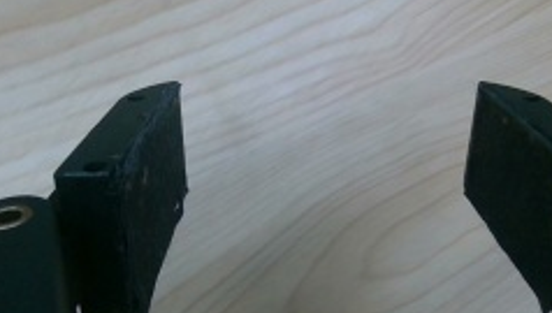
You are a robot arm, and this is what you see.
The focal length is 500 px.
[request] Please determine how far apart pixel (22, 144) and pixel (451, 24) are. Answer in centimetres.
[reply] about 13.5 centimetres
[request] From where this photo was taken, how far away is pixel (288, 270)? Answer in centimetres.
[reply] about 12.8 centimetres
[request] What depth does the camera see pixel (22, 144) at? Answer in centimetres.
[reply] about 13.7 centimetres
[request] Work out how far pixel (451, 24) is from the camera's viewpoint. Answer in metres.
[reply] about 0.162 metres
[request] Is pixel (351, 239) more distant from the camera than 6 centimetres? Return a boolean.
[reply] true
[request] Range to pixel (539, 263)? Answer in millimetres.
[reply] about 83 millimetres
